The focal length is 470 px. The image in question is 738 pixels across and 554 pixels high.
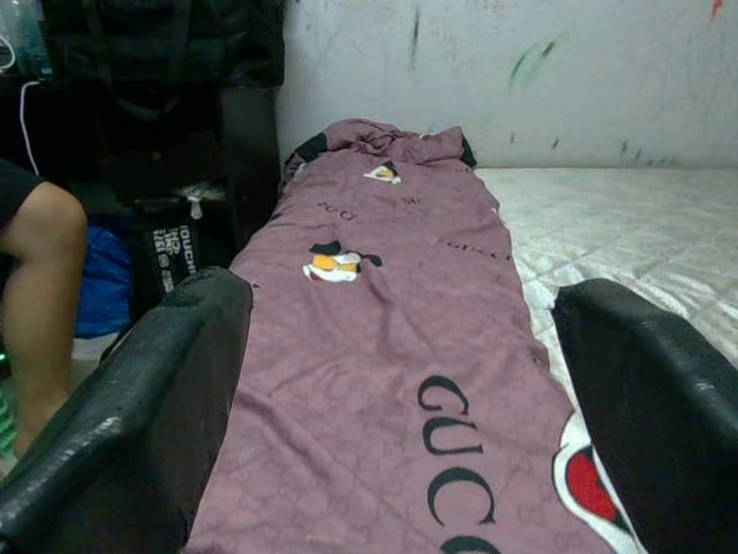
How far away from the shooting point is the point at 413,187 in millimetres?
976

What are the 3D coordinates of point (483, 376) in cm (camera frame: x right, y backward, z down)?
(9.5, -39.4, 8.7)

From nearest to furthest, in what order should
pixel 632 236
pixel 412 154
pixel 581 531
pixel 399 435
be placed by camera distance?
pixel 581 531
pixel 399 435
pixel 632 236
pixel 412 154

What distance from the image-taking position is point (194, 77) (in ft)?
3.001

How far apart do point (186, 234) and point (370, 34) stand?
69.8 cm

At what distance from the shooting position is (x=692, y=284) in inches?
24.87

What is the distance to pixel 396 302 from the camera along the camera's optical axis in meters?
0.529

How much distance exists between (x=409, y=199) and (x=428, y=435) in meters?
0.633

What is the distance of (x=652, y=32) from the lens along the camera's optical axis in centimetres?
115.7

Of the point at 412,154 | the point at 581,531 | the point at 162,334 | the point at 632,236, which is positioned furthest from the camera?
the point at 412,154

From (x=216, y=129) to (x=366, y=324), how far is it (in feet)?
2.277

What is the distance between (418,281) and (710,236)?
0.554 m

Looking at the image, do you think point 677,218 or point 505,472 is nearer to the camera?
point 505,472

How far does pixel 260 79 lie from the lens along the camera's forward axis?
0.981m

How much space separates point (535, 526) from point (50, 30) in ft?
3.786

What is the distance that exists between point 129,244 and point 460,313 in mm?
914

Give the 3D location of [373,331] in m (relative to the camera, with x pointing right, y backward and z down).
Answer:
(0.003, -0.498, 0.062)

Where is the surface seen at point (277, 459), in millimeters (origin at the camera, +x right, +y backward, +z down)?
(-66, -330, 131)

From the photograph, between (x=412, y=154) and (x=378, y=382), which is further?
(x=412, y=154)

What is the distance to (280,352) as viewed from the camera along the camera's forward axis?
46.6cm

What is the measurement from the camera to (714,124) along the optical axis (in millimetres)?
1220

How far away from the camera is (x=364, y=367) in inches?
16.80

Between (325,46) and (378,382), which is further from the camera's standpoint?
(325,46)
